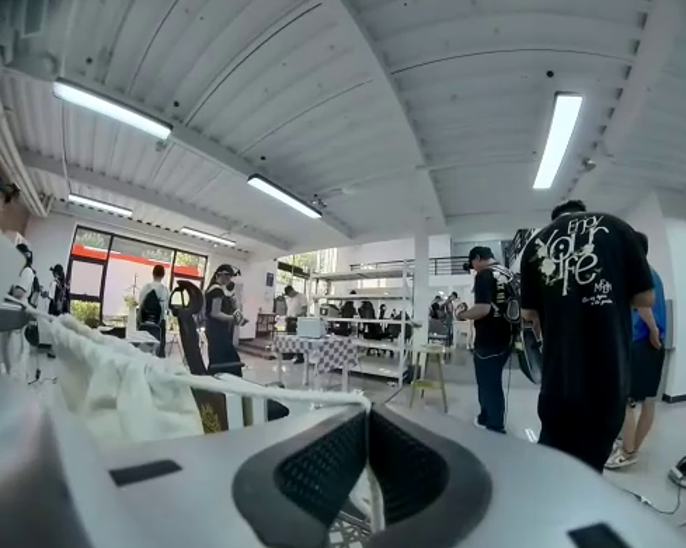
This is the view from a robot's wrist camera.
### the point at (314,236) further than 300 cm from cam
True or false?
True.

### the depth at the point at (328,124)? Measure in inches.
76.4 in.

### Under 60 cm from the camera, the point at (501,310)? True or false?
False.

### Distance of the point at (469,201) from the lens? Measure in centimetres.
287.8 cm.

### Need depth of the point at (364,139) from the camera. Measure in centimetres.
210.1 cm.

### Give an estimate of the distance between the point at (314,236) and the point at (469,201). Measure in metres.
3.227 m.

